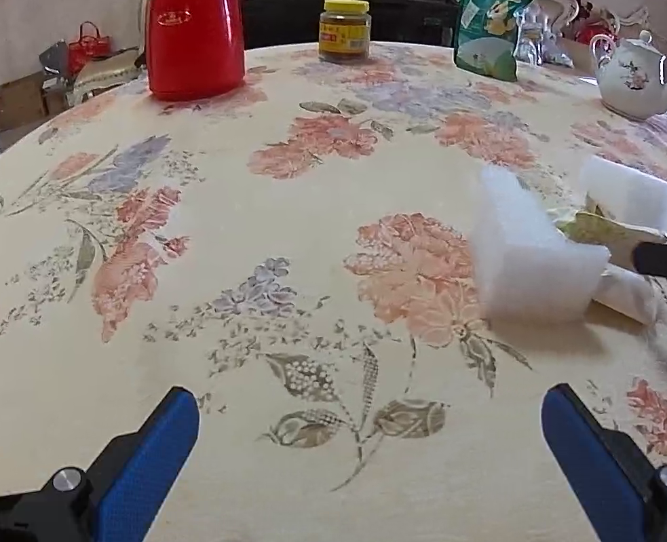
Compute the depth difference, the point at (277, 118) minus the point at (161, 433). Give it in cm.
=> 33.0 centimeters
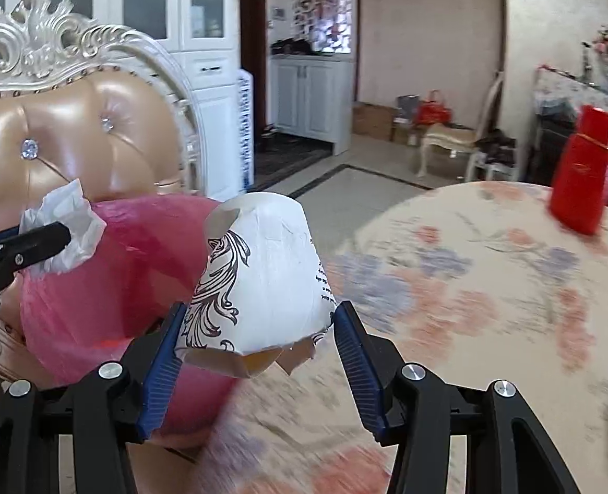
Compute the depth difference, the point at (520, 106) minus the point at (139, 376). Give it in cm.
=> 180.6 centimeters
